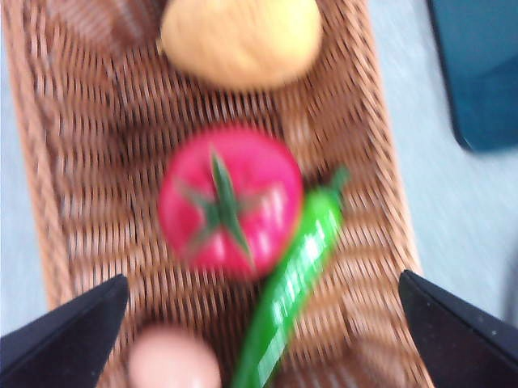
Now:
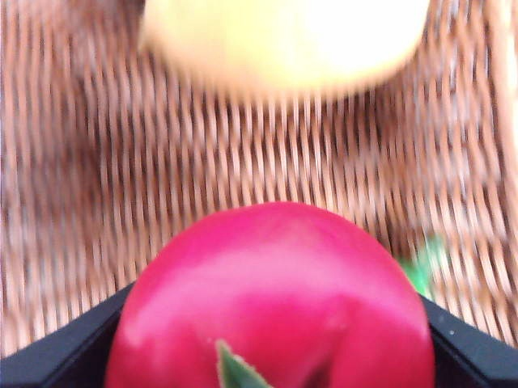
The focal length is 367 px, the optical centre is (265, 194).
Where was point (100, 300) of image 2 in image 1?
[126, 228]
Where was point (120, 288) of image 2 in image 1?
[139, 223]
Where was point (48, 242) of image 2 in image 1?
[96, 181]
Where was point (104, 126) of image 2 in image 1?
[131, 116]
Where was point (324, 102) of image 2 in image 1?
[273, 98]
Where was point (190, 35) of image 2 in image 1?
[185, 49]
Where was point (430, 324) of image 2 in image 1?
on the gripper
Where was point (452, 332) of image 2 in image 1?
on the gripper
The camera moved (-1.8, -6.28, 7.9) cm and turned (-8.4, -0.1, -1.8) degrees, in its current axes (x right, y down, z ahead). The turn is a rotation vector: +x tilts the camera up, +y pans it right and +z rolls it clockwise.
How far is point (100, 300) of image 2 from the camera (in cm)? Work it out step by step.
Same point in image 1: (126, 228)
Lens distortion: small
Without the rotation = (126, 228) rotated by (8.4, 0.1, 1.8) degrees = (127, 170)
Shift in y = 170 - 300 = -130 px
Pixels from centre = 170 - 194 = -24 px
Depth = (focal length * move down - pixels from centre * move ahead) / shift = (367 * (-6.28) - (-24) * 7.9) / (-130) = (-2304.76 - (-189.6)) / (-130) = -2115.16 / (-130) = 16.3 cm
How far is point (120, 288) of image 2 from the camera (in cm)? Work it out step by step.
Same point in image 1: (139, 223)
Lens distortion: small
Without the rotation = (139, 223) rotated by (8.4, 0.1, 1.8) degrees = (140, 165)
Shift in y = 165 - 288 = -123 px
Pixels from centre = 165 - 194 = -29 px
Depth = (focal length * move down - pixels from centre * move ahead) / shift = (367 * (-6.28) - (-29) * 7.9) / (-123) = (-2304.76 - (-229.1)) / (-123) = -2075.66 / (-123) = 16.9 cm
